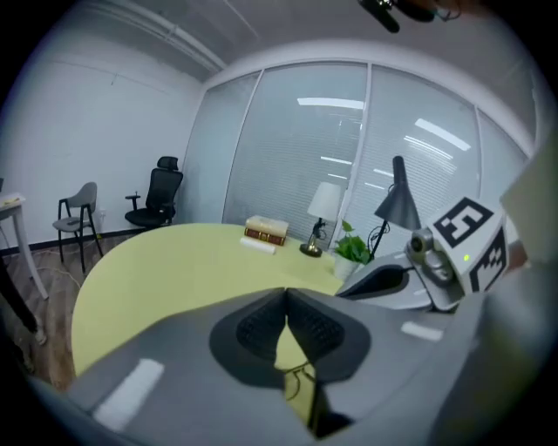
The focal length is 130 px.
measured depth of the spot at pixel (367, 281) (cm): 13.7
distance from camera to the spot at pixel (370, 172) (cm): 76.8
viewer distance to the spot at pixel (271, 233) (cm): 68.9
